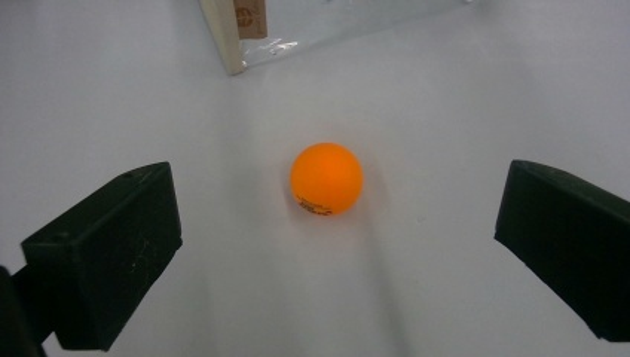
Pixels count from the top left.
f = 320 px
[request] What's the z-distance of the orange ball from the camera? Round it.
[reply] Approximately 6 inches.
